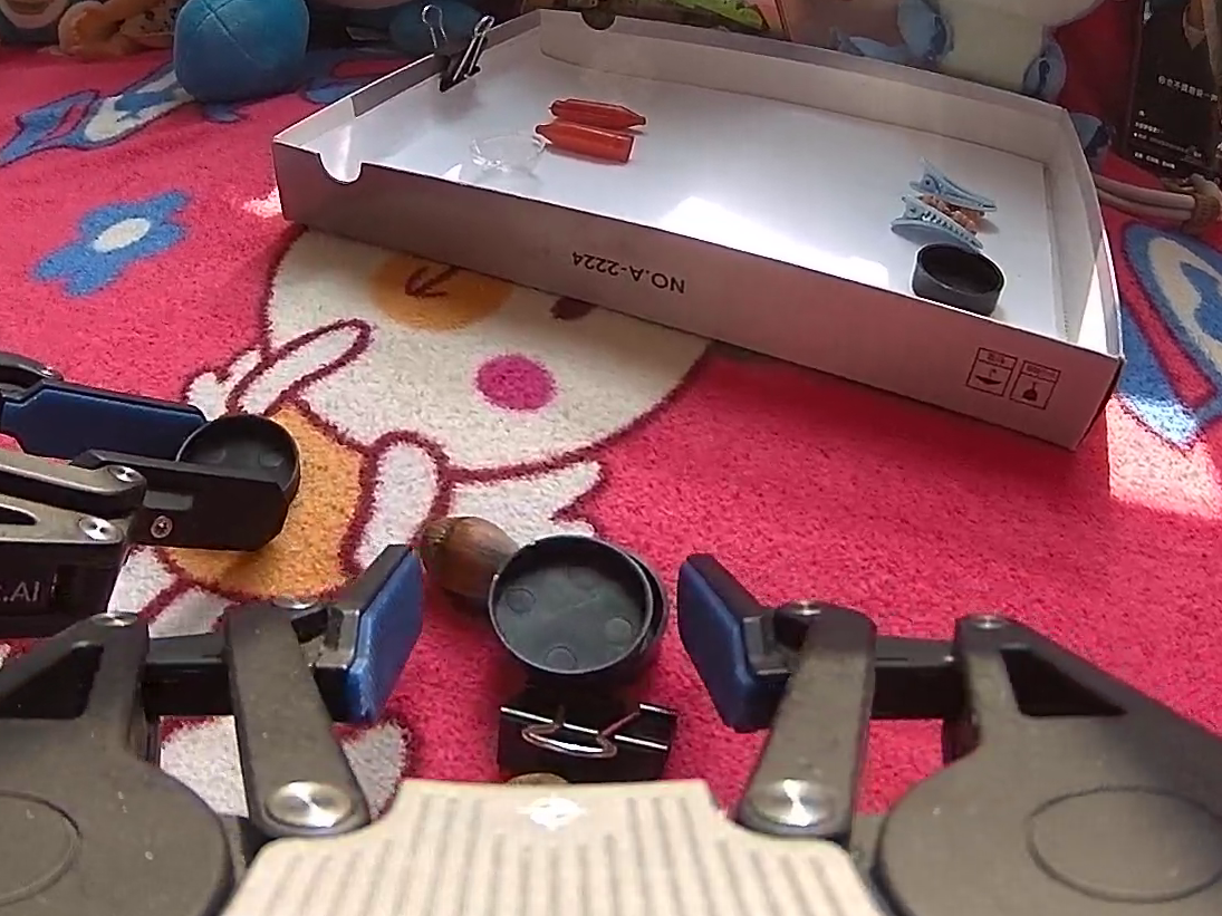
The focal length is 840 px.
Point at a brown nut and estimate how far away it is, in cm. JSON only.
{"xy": [467, 545], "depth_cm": 17.8}
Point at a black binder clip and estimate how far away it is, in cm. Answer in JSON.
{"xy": [587, 742], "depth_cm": 14.6}
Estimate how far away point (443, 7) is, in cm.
48.1
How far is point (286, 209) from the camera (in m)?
0.315
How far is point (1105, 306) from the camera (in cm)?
22.4
